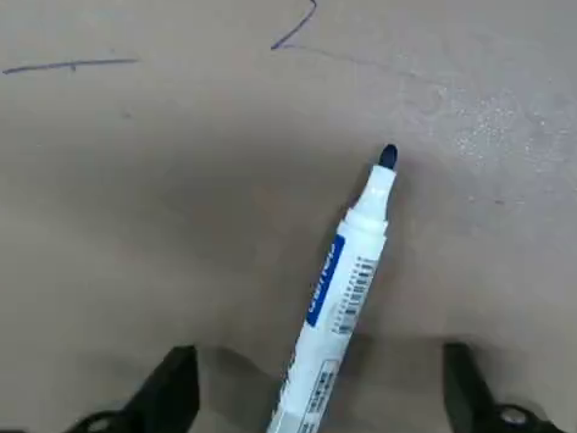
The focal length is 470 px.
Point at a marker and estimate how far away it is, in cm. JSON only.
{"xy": [337, 301], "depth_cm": 14.1}
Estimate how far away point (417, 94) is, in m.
0.145
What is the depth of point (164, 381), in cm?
11.9
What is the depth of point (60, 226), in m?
0.155
